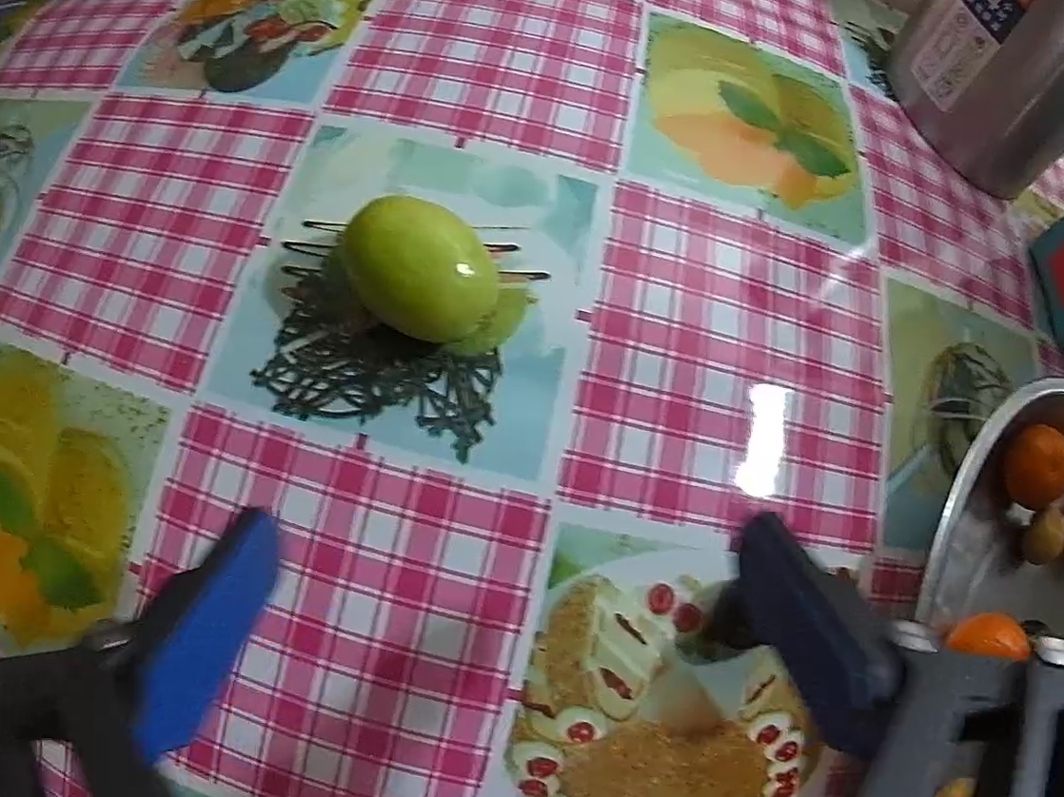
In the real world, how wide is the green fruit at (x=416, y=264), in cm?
approximately 5.0 centimeters
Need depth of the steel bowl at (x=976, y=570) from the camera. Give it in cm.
approximately 17.1 centimeters
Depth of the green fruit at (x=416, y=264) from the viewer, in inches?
approximately 6.4 inches
